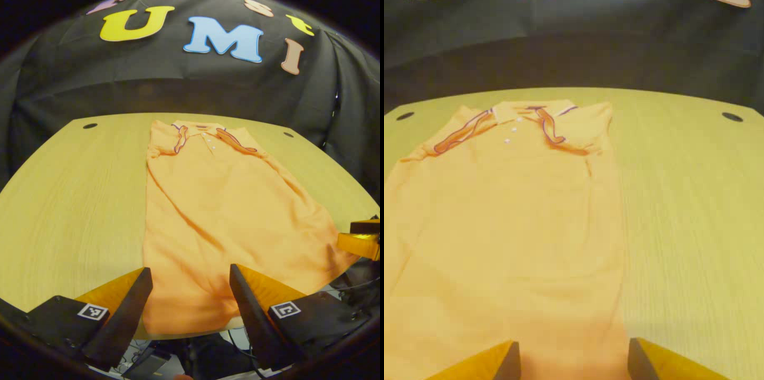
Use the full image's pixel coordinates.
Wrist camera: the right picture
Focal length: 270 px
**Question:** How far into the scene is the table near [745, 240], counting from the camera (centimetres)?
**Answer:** ~23.4 centimetres

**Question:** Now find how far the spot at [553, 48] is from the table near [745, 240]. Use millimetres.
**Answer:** ~668 millimetres

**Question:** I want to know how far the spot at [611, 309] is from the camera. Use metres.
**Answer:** ~0.176 metres

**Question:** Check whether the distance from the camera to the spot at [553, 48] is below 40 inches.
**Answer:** yes

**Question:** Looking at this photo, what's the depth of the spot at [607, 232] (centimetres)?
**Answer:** ~24.3 centimetres

